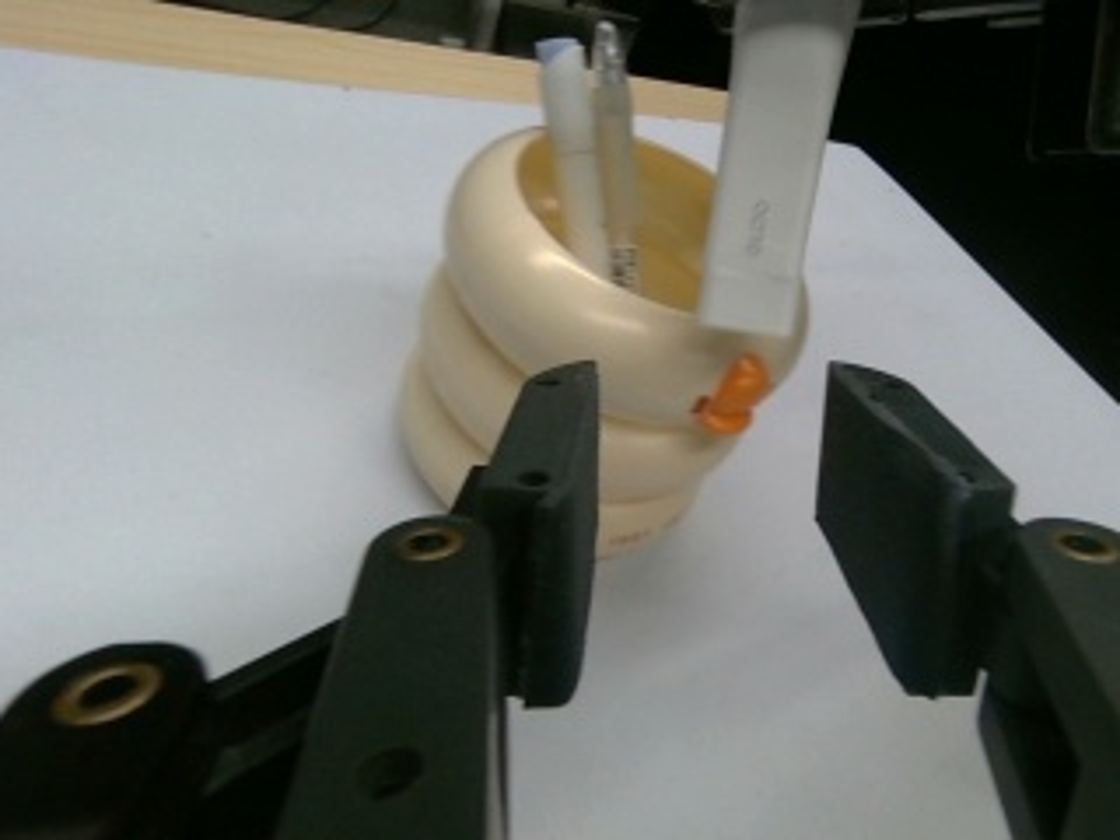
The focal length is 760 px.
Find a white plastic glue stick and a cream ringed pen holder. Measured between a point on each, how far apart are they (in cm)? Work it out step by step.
White plastic glue stick: at (757, 204), depth ~ 15.2 cm
Cream ringed pen holder: at (519, 313), depth ~ 17.5 cm
Offset across the image ~ 5.5 cm
Depth offset = 17.5 - 15.2 = 2.3 cm
Distance = sqrt(offset across the image**2 + depth offset**2) = sqrt(5.5**2 + 2.3**2) = 6.0 cm
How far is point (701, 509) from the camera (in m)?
0.278
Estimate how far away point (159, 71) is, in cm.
31.5
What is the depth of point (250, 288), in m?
0.260
